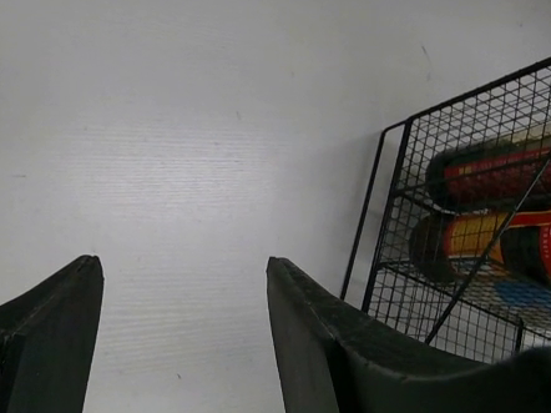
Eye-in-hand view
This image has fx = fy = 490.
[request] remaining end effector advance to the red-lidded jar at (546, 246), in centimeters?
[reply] 11.4 centimeters.
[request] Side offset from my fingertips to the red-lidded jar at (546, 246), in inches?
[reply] 9.8 inches right.
